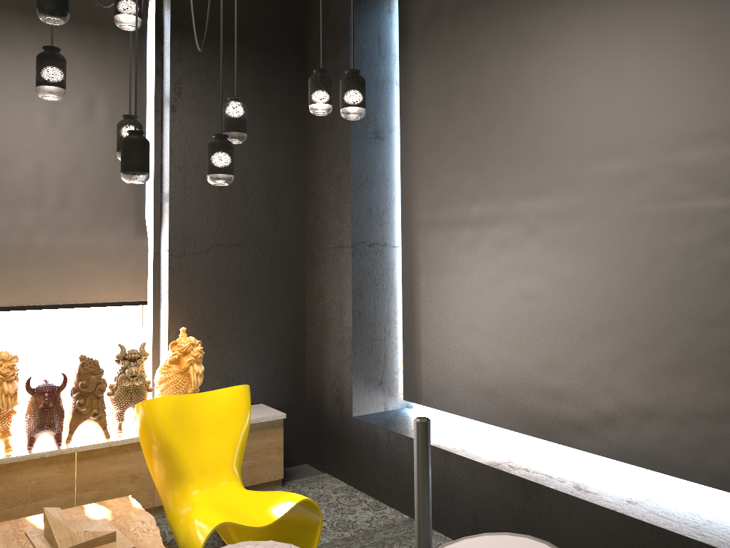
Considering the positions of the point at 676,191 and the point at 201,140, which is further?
the point at 201,140

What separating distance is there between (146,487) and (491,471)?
2148 mm

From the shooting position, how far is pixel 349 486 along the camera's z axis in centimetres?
462

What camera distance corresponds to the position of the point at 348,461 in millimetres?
4639

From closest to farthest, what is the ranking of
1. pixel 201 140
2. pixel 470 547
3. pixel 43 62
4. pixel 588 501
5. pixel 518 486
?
pixel 470 547 < pixel 43 62 < pixel 588 501 < pixel 518 486 < pixel 201 140

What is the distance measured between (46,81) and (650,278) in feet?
9.73

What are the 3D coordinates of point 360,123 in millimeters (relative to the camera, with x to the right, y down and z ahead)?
(-32, -1109, 4595)

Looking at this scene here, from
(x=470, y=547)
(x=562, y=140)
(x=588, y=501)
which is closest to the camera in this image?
(x=470, y=547)

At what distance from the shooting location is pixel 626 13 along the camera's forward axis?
124 inches

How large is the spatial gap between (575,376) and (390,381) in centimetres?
160

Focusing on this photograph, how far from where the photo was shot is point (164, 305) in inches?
180

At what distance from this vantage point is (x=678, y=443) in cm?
304

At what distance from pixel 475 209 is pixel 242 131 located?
1.68 meters

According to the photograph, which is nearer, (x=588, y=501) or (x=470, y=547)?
(x=470, y=547)

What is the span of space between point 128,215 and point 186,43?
52.3 inches

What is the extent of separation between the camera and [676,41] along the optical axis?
9.68 feet

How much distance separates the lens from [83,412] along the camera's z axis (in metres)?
3.82

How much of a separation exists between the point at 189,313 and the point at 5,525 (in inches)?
68.7

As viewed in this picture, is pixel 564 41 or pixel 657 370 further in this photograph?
pixel 564 41

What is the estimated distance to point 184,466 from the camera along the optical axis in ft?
11.2

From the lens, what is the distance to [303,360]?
5130 millimetres

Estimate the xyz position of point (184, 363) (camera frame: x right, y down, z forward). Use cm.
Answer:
(-115, 56, 409)

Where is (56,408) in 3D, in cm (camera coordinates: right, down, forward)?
(-178, 77, 371)
